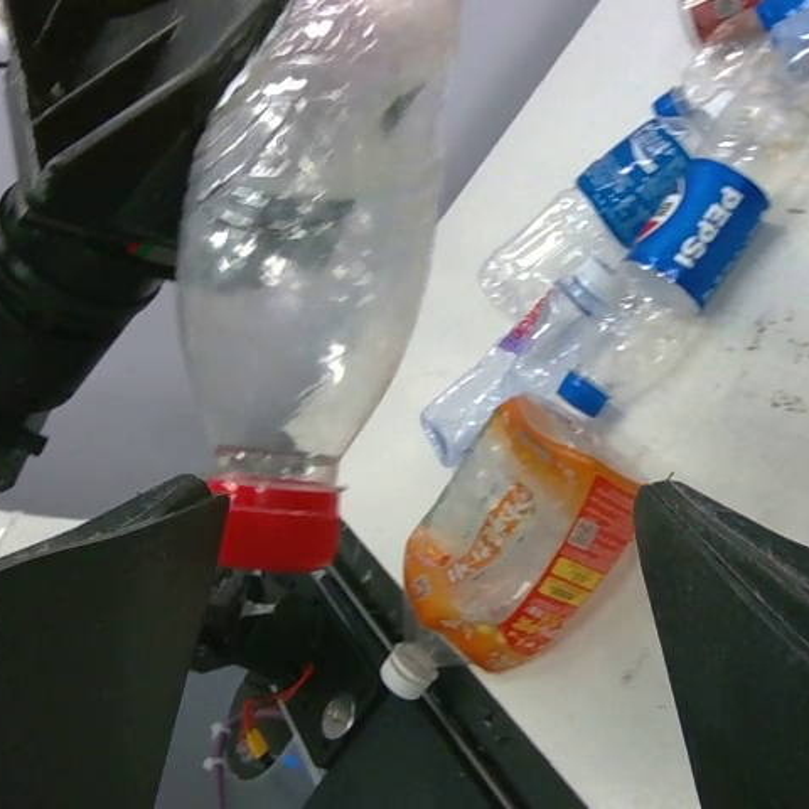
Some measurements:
Which way would a fan aimed from the white cap seen at (408, 669) at the red cap seen at (285, 523) push the air, left or right as seen by the camera?
(A) left
(B) right

(A) left

Filling the blank in 'the red cap seen at (285, 523) is to the ___ of the white cap seen at (408, 669)', which word makes it true, right or left?
(A) right
(B) left

(B) left

